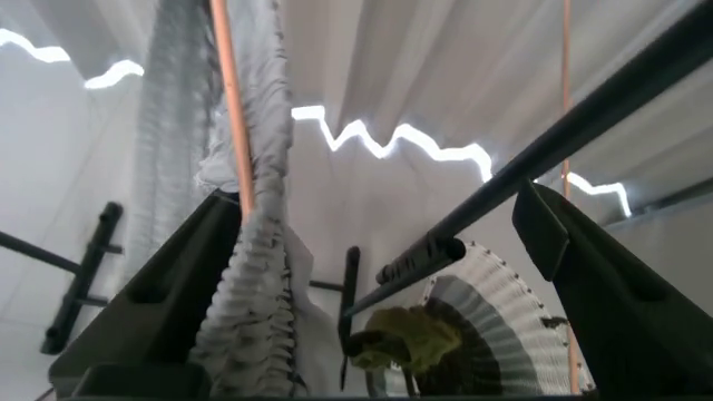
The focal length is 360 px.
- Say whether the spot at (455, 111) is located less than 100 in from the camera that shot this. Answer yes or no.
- yes
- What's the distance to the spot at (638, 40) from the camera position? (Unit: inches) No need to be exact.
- Roughly 31 in from the viewpoint.
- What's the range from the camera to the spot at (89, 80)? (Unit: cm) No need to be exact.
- Close to 117 cm.
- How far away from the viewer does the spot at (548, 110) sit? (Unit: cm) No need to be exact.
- The depth is 104 cm.
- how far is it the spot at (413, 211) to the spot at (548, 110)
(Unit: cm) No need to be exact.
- Best guess: 50 cm.
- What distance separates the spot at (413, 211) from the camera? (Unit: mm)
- Roughly 1226 mm from the viewpoint.
